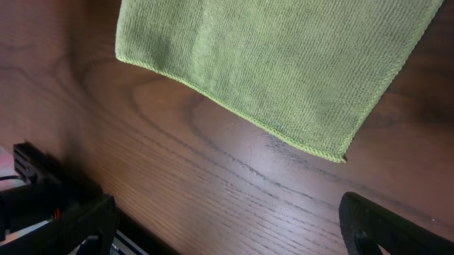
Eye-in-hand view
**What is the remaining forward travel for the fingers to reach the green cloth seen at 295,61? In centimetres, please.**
9.5 centimetres.

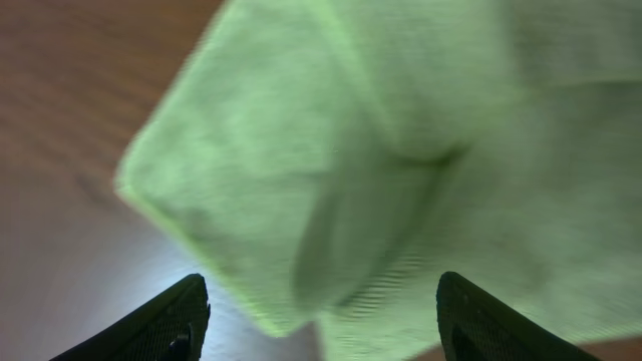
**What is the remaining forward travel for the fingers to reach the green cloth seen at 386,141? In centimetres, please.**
8.8 centimetres.

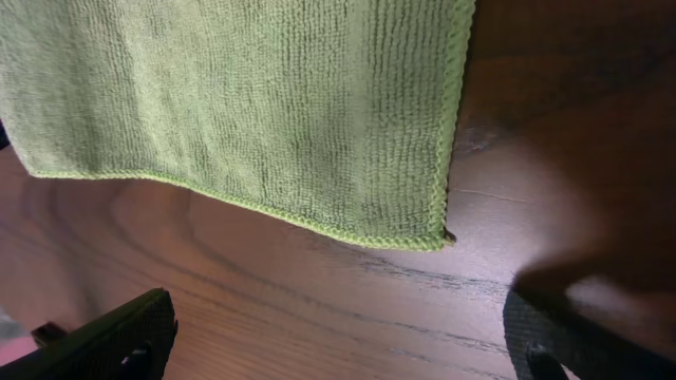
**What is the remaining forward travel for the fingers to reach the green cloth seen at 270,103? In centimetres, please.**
4.8 centimetres.

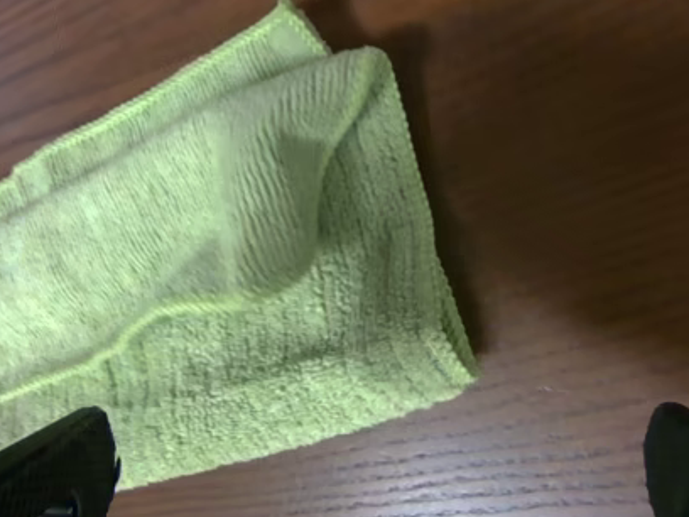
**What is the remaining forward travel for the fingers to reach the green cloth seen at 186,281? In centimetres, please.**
6.8 centimetres.

